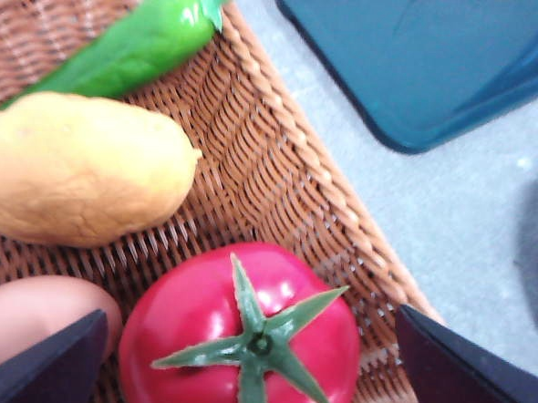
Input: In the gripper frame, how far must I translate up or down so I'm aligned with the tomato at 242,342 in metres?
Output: 0.009 metres down
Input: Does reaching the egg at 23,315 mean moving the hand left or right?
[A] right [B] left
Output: B
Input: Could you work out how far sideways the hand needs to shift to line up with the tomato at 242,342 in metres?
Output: 0.004 metres left
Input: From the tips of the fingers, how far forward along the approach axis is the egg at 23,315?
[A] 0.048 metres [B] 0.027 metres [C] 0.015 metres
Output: B
